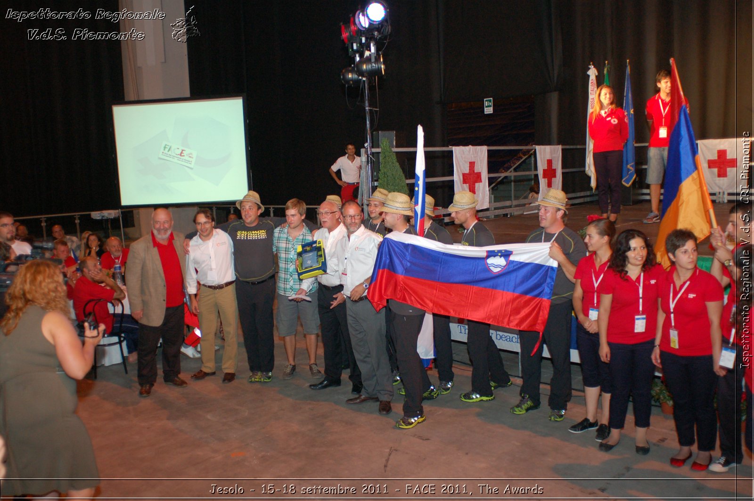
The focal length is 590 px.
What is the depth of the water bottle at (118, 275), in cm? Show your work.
Edge pixels: (116, 262), (120, 285)
True span ~ 30.7 cm
Apparent span = sqrt((120 - 116)**2 + (285 - 262)**2) = 23 px
Distance = focal length * true span / apparent span = 590 * 30.7 / 23 = 787.5 cm
